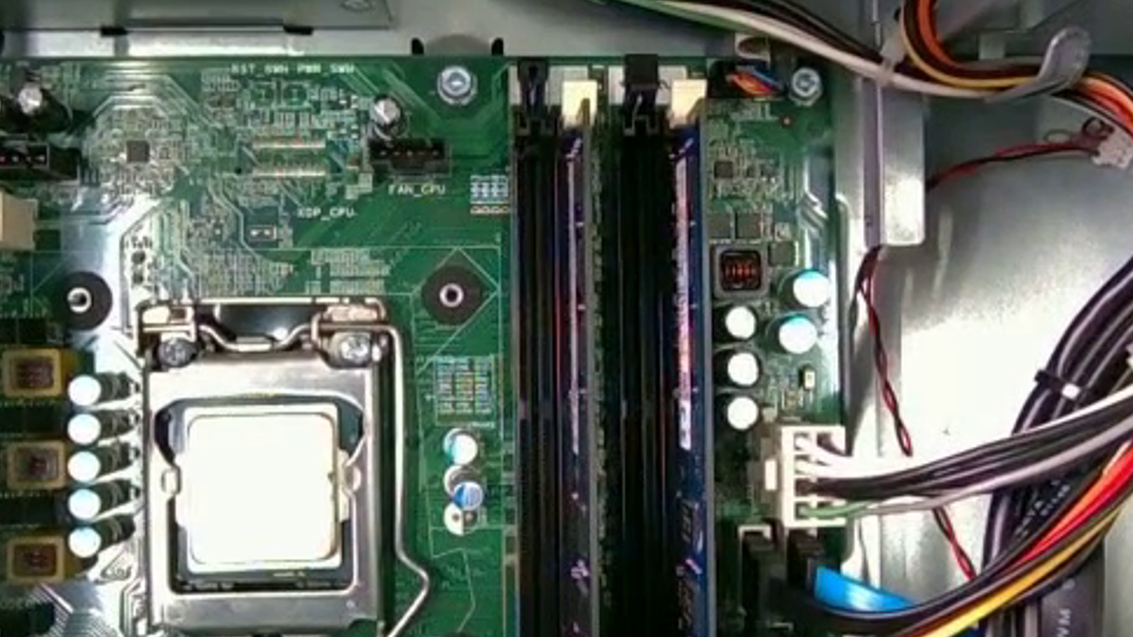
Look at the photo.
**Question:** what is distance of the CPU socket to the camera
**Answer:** 18.3 centimeters, roughly.

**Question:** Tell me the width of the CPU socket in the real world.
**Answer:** Best guess: 4.9 centimeters.

